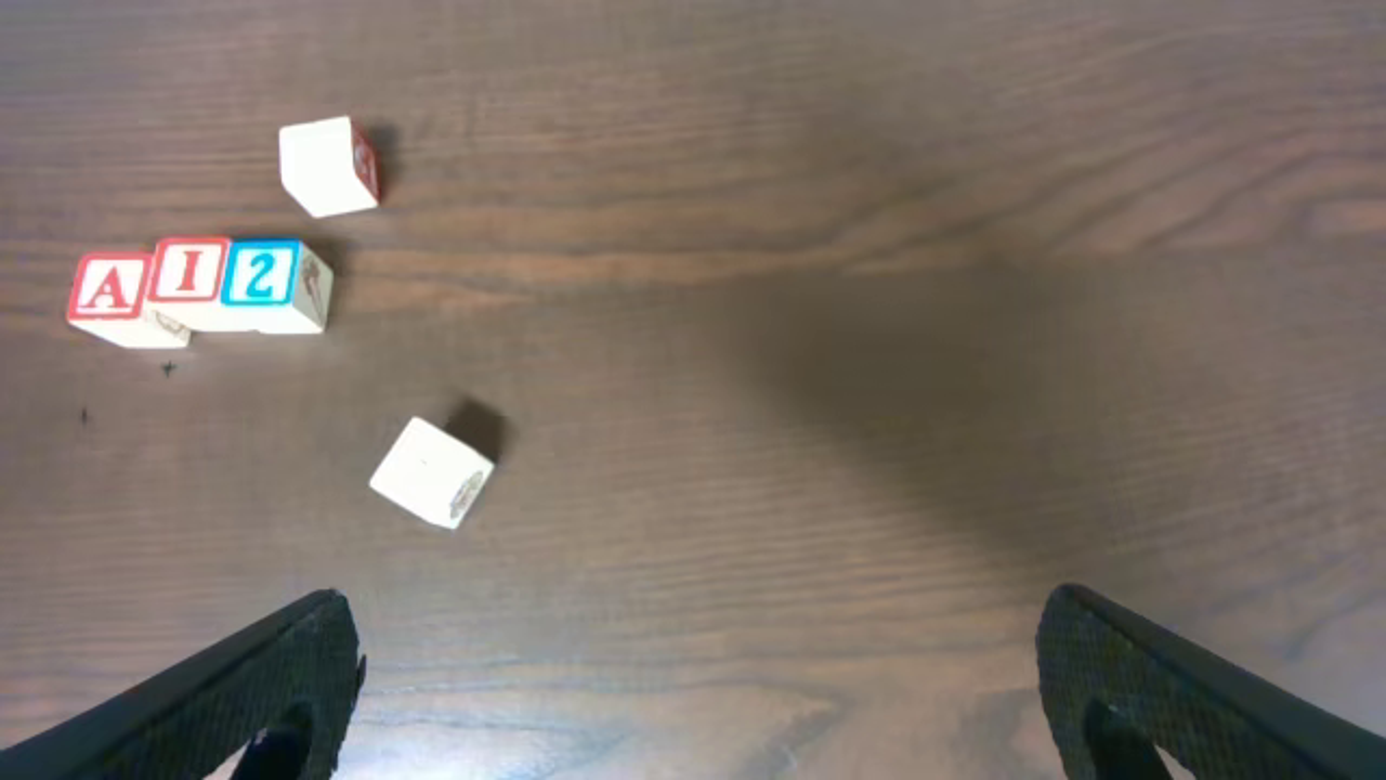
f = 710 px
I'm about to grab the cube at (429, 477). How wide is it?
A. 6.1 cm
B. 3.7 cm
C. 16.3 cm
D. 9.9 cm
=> B
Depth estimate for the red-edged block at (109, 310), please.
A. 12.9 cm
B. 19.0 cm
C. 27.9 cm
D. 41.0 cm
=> C
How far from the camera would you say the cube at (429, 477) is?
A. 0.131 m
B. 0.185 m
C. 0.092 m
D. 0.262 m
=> D
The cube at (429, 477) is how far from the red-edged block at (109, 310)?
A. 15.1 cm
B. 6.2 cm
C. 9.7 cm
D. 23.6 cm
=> A
